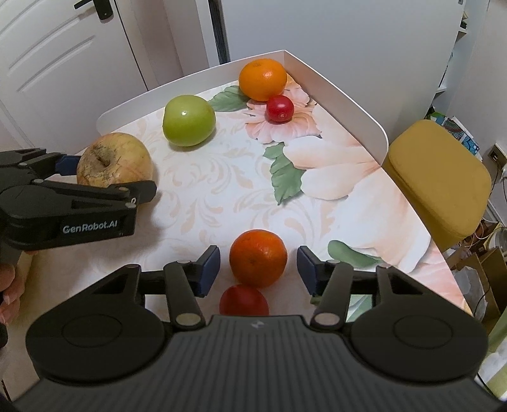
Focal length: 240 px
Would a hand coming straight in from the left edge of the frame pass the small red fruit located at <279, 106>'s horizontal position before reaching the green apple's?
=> No.
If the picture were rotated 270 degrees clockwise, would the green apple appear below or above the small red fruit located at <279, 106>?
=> Below.
